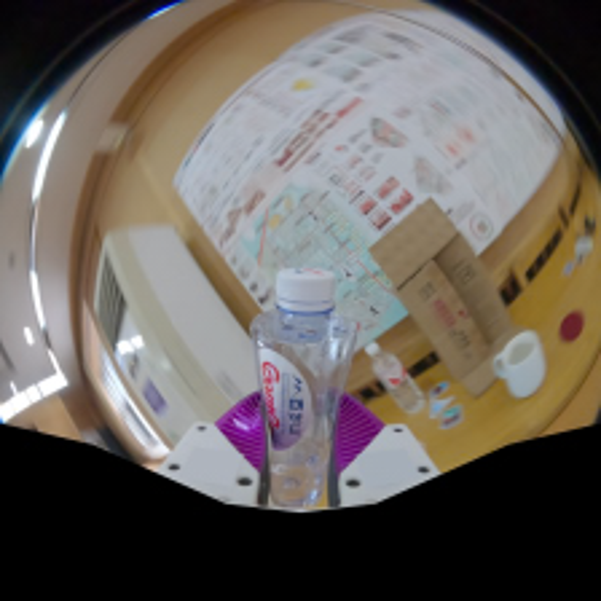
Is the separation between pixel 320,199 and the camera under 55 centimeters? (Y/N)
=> N
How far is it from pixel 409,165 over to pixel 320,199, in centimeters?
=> approx. 31.7 centimeters
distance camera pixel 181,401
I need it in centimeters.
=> approx. 60.1 centimeters
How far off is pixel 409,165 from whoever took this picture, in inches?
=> approx. 22.7 inches
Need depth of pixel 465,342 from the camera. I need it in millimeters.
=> approx. 444 millimeters
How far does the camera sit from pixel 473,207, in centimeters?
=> approx. 51.9 centimeters
